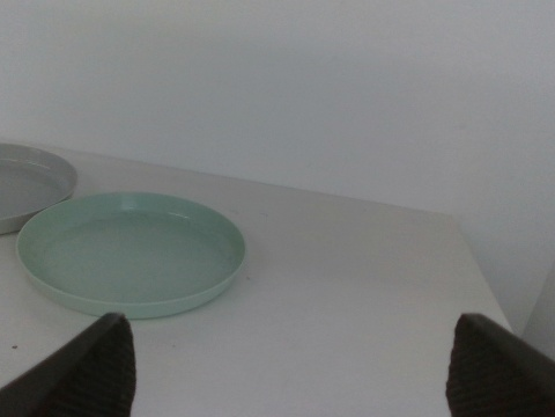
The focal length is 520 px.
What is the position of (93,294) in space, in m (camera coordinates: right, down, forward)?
(-0.139, 0.065, 0.390)

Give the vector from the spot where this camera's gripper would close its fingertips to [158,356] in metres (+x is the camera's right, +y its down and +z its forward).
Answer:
(-0.081, 0.064, 0.222)

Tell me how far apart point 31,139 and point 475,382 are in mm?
657

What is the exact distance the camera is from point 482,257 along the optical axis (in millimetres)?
666

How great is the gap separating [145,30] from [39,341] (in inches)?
14.76

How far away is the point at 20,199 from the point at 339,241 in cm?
32.1

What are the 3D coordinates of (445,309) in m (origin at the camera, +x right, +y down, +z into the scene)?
(0.143, 0.086, 0.451)

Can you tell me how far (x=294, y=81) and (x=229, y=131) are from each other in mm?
97

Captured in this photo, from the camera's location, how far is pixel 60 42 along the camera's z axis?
59.5 centimetres

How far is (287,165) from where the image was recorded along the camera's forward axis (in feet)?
2.082

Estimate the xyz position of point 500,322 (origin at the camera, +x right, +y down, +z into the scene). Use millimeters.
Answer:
(185, 95, 443)

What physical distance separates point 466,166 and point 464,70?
111mm

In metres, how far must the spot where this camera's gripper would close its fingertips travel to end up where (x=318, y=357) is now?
0.260

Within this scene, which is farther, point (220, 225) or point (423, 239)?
point (423, 239)

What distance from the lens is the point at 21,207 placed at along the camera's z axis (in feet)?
1.627

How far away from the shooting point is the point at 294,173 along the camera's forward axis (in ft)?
2.094

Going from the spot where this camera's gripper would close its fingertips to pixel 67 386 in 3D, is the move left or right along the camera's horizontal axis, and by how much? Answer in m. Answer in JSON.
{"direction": "left", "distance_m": 0.037}

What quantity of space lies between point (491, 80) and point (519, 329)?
33.7cm

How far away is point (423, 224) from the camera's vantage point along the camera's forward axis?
60.9cm

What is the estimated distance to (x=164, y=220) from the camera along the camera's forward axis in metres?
0.512

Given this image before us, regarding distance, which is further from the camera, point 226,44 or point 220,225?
point 226,44

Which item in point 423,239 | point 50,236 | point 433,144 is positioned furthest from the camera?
point 433,144

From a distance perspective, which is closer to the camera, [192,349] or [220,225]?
[192,349]

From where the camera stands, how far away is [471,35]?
0.560 meters

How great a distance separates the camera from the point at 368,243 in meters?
0.541

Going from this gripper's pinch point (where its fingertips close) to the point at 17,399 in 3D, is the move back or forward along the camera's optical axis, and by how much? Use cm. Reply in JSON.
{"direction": "back", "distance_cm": 4.1}

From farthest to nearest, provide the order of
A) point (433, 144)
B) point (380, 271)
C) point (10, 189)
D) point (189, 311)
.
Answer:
1. point (433, 144)
2. point (10, 189)
3. point (380, 271)
4. point (189, 311)
